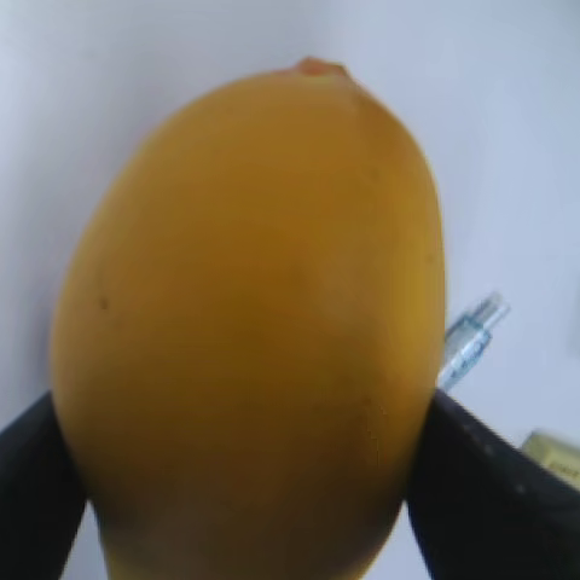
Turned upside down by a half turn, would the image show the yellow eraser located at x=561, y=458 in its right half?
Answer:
No.
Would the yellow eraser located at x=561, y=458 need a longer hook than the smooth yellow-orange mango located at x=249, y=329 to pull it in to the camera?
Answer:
Yes.
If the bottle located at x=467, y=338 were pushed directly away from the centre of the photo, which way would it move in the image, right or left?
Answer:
Right.
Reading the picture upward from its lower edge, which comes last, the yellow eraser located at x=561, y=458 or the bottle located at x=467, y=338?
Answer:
The bottle.
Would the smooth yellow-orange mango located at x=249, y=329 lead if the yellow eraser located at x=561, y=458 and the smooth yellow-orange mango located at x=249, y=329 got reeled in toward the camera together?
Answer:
Yes.
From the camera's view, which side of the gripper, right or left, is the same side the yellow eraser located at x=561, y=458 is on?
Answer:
Right.
